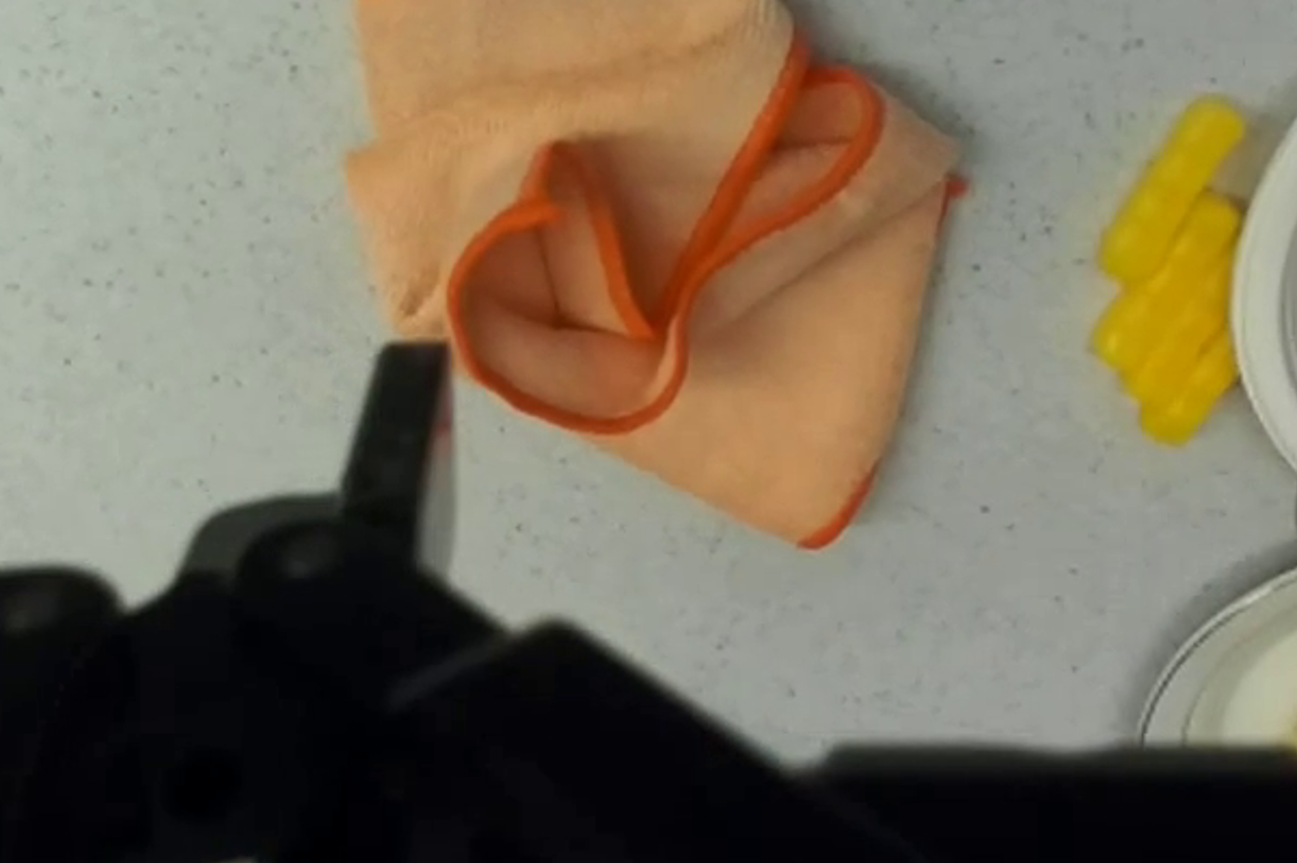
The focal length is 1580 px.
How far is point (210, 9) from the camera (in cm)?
41.1
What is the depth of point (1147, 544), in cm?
46.6
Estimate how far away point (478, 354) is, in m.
0.38
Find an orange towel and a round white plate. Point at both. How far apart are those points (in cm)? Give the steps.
Orange towel: at (646, 190), depth ≈ 39.8 cm
Round white plate: at (1259, 659), depth ≈ 46.9 cm
Offset across the image ≈ 23.1 cm
Depth offset = 46.9 − 39.8 = 7.1 cm
Total distance = √(offset across the image² + depth offset²) = √(23.1² + 7.1²) = 24.2 cm
